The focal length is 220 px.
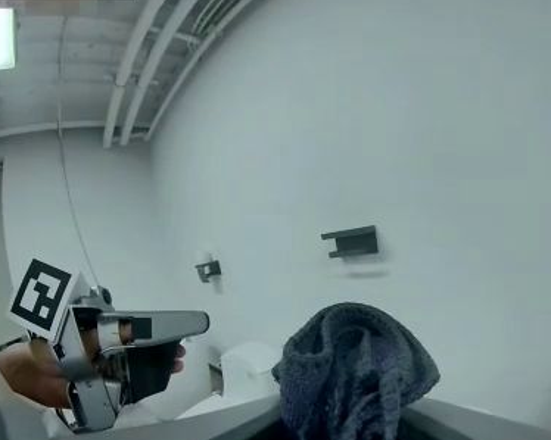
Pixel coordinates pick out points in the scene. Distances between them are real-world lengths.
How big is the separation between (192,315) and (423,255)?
0.663m

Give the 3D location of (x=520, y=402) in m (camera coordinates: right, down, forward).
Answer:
(0.786, 0.564, 0.268)

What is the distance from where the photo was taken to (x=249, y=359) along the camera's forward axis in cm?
89.8

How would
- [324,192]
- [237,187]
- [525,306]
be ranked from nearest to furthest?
[525,306] → [324,192] → [237,187]

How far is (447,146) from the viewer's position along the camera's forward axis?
0.532m

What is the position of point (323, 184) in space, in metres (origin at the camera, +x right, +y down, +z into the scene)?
(0.181, -0.142, 0.874)

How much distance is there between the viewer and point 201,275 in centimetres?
159.9

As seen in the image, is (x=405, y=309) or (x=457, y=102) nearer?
(x=457, y=102)

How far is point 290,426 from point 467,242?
690mm

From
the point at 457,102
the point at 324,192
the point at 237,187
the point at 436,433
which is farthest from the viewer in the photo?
the point at 237,187

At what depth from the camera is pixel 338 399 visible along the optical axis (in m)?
0.060

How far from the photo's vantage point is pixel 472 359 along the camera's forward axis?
0.435m

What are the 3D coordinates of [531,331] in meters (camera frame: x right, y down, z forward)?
(0.722, 0.278, 0.308)

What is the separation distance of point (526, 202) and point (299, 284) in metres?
0.923

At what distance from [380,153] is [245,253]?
904 mm

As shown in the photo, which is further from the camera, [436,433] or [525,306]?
[525,306]

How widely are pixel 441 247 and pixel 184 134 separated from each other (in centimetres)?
189.6

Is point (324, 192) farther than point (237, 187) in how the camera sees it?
No

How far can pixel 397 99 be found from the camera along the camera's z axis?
642 millimetres

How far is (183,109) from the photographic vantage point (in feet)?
5.985

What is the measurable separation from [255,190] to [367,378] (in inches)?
45.48

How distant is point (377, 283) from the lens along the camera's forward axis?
712mm

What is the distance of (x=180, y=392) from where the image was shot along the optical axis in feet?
4.554
